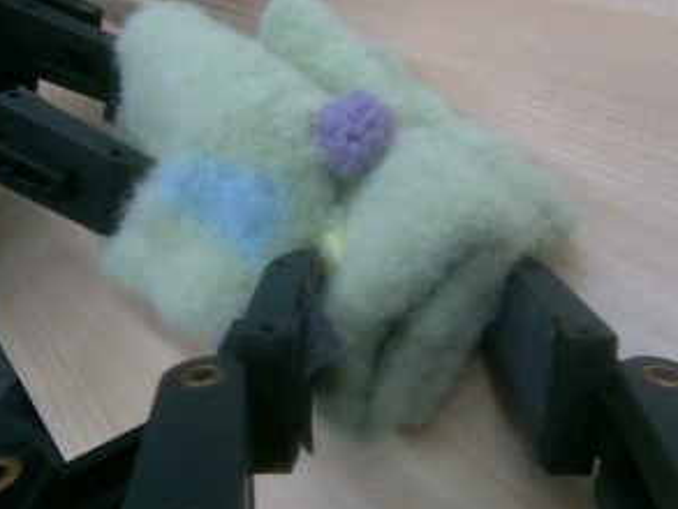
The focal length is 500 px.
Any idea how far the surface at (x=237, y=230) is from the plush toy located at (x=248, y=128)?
20mm

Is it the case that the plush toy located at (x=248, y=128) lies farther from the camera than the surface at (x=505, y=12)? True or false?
false

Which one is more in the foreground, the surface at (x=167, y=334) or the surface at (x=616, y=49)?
the surface at (x=616, y=49)

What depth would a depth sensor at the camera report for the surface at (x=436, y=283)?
84mm

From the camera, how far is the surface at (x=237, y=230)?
101mm

